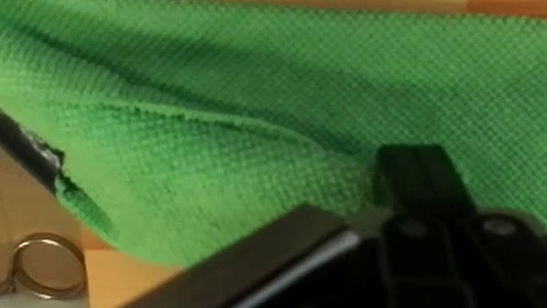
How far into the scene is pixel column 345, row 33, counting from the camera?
18.3 cm

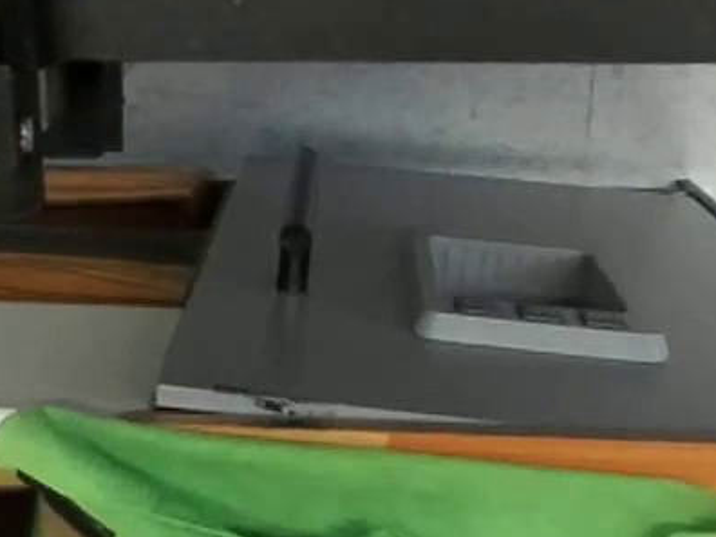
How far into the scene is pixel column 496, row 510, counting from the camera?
49.5 cm

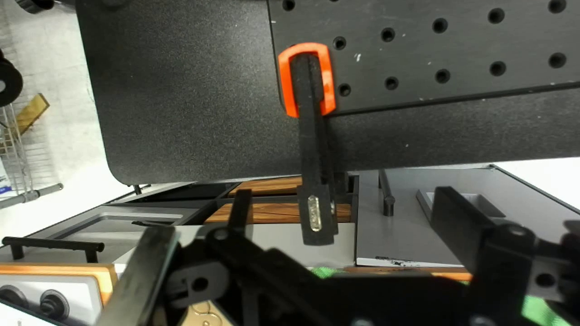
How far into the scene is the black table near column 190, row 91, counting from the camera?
22.7 cm

